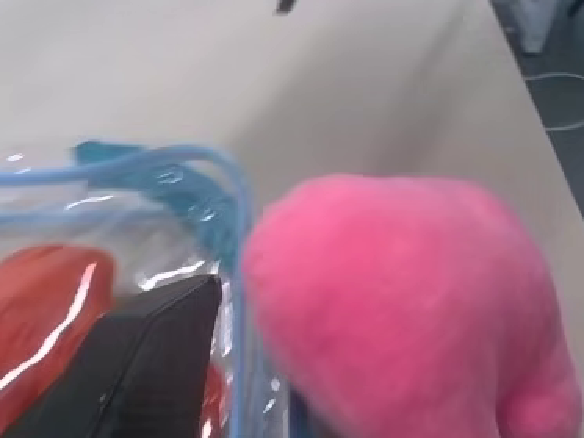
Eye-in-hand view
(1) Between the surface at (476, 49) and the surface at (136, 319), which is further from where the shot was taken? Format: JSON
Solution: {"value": "surface at (476, 49)"}
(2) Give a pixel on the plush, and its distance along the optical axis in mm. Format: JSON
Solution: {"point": [410, 340], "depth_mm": 116}
